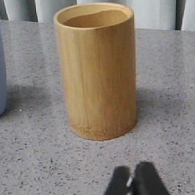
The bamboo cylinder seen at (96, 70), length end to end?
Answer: Approx. 14.7 cm.
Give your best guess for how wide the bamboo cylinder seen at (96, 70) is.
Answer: Approx. 7.6 cm.
